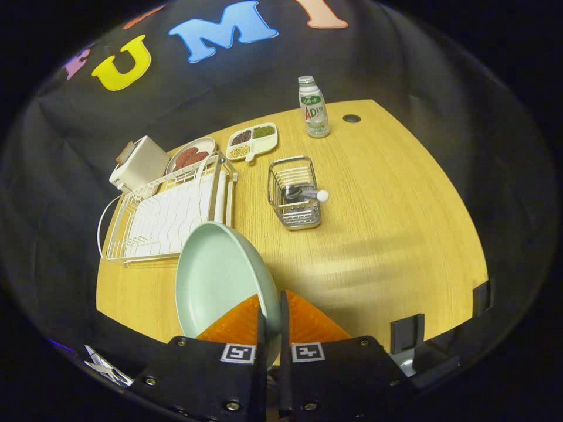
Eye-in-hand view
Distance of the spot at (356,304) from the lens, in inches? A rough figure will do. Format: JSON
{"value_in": 9}
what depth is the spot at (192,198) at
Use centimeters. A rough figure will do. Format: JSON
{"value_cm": 46}
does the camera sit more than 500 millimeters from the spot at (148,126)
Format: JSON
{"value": true}
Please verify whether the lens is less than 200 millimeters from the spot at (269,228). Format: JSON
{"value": false}
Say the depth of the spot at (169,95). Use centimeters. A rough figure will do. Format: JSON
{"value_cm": 53}
